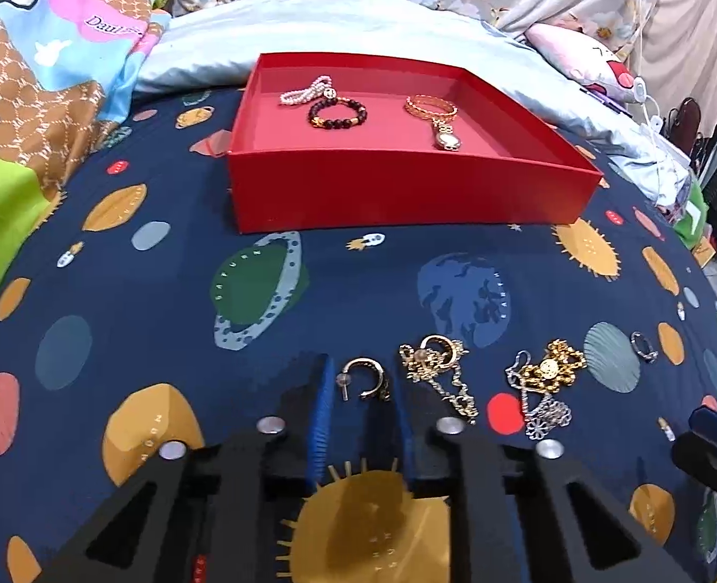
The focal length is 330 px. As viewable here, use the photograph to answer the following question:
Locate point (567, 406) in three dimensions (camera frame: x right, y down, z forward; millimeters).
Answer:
(100, 57, 128)

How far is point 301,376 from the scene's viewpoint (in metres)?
0.126

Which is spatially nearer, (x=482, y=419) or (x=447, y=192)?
(x=482, y=419)

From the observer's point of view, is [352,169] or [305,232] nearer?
[352,169]

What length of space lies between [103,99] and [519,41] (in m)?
1.282

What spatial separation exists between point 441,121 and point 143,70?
14.19 inches

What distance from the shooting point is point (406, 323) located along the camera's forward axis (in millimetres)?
147

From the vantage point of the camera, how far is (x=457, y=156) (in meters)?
0.150

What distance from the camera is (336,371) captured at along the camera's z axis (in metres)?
0.129

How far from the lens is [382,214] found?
174 millimetres

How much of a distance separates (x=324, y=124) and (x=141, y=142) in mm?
173

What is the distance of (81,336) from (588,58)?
1266mm

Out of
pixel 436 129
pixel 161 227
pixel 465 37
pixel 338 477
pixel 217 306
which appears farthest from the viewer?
pixel 465 37

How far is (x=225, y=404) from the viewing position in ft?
0.374

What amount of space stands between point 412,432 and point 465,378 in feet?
0.211

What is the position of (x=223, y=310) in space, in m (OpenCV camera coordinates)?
(-0.060, 0.009, 0.139)

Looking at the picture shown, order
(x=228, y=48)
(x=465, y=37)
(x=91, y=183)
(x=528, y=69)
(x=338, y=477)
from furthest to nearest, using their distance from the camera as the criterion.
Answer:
(x=465, y=37) > (x=528, y=69) > (x=228, y=48) > (x=91, y=183) > (x=338, y=477)

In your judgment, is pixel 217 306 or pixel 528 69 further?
pixel 528 69

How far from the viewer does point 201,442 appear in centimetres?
10.3

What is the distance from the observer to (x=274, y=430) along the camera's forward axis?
7.5 cm

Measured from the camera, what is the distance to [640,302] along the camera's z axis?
0.177m

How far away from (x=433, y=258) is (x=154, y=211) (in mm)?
171

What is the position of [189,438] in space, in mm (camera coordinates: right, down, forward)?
(-63, 56, 103)
